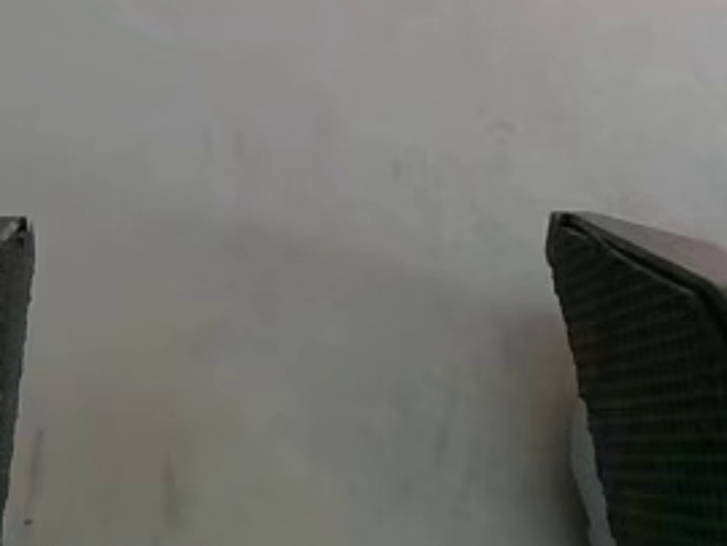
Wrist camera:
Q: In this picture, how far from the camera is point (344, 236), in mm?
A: 230 mm
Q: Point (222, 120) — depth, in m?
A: 0.233 m
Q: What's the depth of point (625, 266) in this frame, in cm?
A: 9.3 cm
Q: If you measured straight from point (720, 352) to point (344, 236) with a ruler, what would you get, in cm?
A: 15.5 cm
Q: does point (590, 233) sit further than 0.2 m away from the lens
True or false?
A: false
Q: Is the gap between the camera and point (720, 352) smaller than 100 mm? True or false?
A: true
